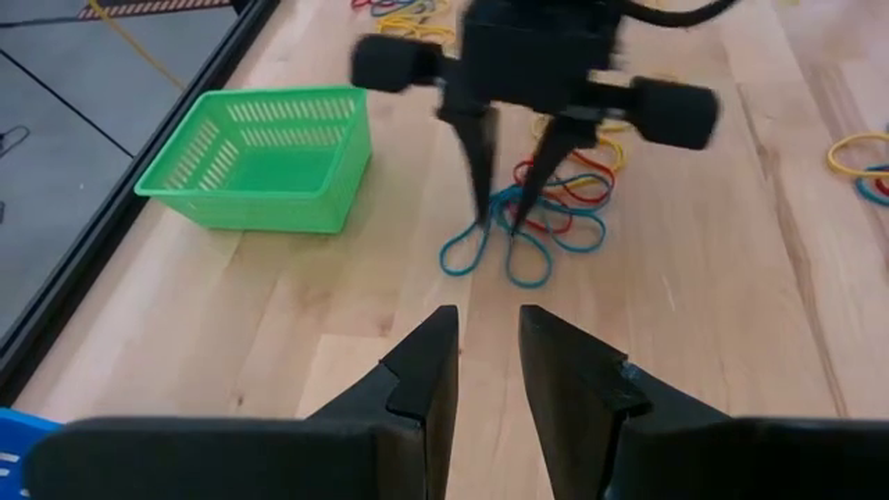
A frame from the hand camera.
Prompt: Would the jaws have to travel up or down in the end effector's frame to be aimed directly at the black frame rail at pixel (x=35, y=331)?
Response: Move the gripper down.

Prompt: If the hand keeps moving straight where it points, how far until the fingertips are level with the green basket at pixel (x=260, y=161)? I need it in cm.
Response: 30.1 centimetres from the fingertips.

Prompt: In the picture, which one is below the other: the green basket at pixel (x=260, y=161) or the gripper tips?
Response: In the picture, the gripper tips are below the green basket at pixel (x=260, y=161).

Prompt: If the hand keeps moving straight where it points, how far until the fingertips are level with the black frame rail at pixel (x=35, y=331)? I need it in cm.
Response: 17.8 centimetres from the fingertips.

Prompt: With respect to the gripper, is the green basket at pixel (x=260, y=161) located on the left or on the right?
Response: Left.

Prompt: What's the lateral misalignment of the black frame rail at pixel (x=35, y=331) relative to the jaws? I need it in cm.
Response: About 30.1 centimetres to the left, I think.

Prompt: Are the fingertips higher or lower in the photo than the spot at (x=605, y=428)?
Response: The fingertips are higher in the photo.

